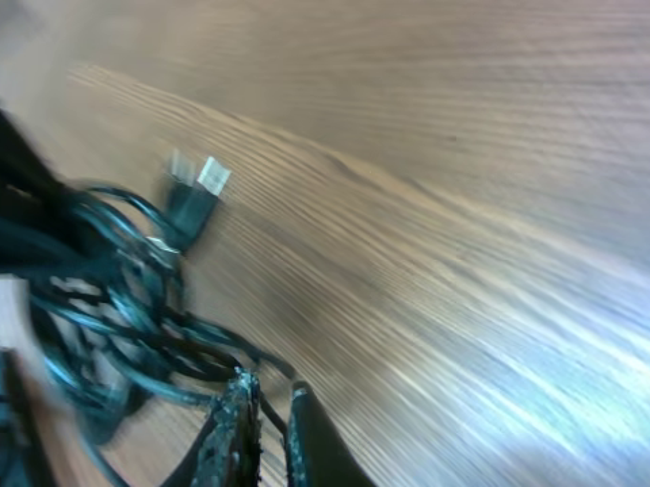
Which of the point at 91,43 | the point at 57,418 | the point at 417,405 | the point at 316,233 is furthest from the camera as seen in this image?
the point at 91,43

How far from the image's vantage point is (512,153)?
262mm

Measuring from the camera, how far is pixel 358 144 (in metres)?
0.324

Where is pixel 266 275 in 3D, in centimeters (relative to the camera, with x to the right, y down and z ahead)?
(-4.4, 2.4, 32.5)

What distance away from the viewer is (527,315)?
0.227 meters

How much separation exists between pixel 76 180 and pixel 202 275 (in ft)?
1.091

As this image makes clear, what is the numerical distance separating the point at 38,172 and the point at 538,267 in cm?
23.7

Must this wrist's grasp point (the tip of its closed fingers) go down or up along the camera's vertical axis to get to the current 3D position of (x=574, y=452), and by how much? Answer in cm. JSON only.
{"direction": "down", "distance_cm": 5.5}

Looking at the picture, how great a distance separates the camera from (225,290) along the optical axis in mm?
342

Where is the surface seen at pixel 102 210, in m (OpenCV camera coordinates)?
(-0.097, -0.014, 0.182)

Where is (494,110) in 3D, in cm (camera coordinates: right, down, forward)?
(10.2, -8.1, 27.7)

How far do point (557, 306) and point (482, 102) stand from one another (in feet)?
0.440

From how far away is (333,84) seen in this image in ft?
1.183

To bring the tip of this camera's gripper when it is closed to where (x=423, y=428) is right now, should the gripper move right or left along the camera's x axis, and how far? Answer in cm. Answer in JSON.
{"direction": "right", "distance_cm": 6.0}

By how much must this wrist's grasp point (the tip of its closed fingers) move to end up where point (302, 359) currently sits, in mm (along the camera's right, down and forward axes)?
(-5, 40, 189)

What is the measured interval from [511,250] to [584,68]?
4.44 inches

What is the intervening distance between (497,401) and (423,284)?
7.1 centimetres

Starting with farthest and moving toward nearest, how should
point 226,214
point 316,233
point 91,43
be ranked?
point 91,43 > point 226,214 > point 316,233

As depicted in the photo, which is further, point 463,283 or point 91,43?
point 91,43

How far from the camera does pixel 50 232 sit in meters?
0.166

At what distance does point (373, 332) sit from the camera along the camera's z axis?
0.871 ft

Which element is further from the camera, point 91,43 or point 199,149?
point 91,43

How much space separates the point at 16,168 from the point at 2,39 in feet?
2.566

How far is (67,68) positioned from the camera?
76.6 centimetres

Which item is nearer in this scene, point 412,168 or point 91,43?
point 412,168

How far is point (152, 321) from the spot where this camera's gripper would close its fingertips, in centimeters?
10.5

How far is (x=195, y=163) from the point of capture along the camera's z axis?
42.7cm
